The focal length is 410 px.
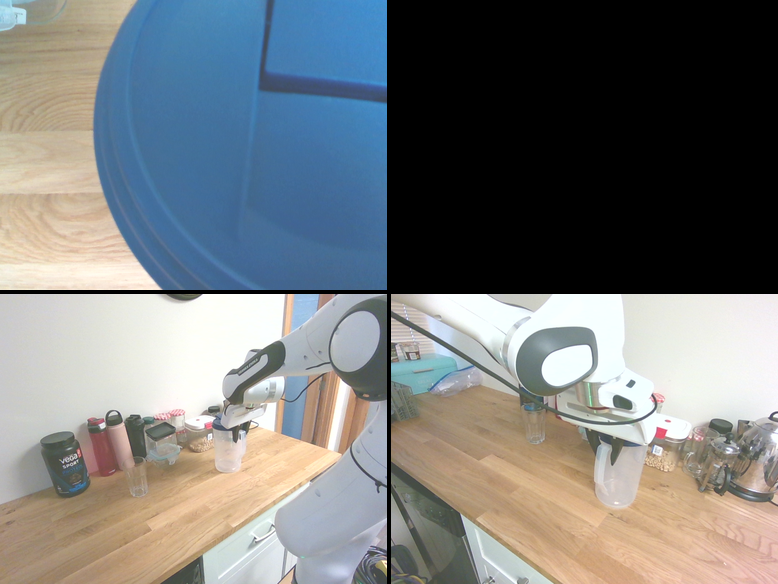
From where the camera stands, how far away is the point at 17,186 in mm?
312

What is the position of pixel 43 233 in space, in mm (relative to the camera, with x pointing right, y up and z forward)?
(-108, -64, 301)

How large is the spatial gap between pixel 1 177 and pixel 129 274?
0.122 metres

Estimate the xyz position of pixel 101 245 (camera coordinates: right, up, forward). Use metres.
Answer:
(-0.067, -0.073, 0.299)

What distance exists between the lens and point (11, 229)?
301 mm

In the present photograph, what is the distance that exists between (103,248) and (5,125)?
12.7cm

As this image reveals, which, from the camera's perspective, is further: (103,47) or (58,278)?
(103,47)

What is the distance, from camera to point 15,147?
1.058ft

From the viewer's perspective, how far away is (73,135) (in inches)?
12.90

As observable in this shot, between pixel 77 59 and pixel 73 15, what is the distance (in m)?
0.045

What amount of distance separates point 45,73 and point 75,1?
0.244ft

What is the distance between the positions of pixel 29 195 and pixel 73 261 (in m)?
0.060

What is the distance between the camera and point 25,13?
332 mm

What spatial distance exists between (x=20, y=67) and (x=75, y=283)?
18.1 centimetres

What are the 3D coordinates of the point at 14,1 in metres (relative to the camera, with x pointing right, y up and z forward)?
(-0.133, 0.106, 0.308)

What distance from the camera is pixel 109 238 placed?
30.1 centimetres

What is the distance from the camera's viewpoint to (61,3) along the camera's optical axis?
0.361 meters

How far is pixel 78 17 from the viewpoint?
0.366 meters

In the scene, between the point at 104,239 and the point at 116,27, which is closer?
the point at 104,239

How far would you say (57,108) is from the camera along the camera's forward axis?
0.335 m
